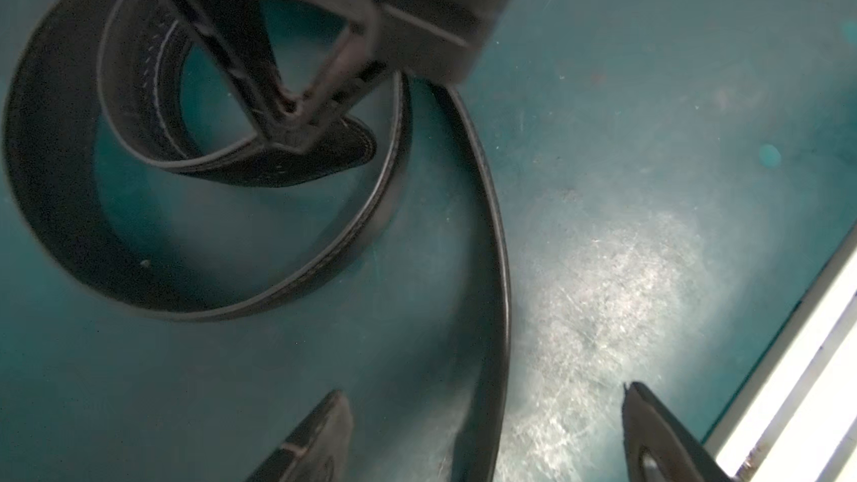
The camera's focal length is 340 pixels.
Q1. How far left or right should I steer the arm to line up with the coiled black belt?
A1. left by 155 millimeters

Q2. Tell me the along-axis distance from the gripper's tips to the coiled black belt.
A2. approx. 98 millimeters

